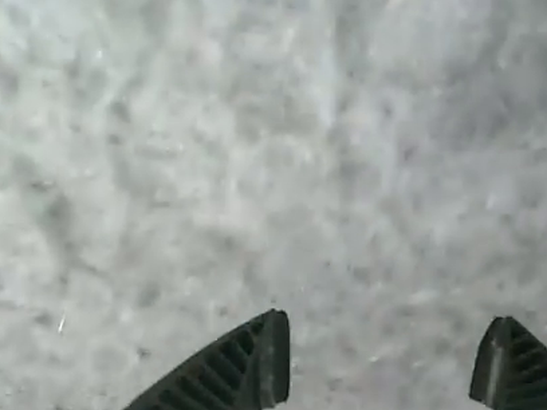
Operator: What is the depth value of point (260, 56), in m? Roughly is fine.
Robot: Approximately 0.14 meters.
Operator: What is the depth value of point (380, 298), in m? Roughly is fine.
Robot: Approximately 0.17 meters.
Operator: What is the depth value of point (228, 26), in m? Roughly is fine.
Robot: Approximately 0.14 meters.
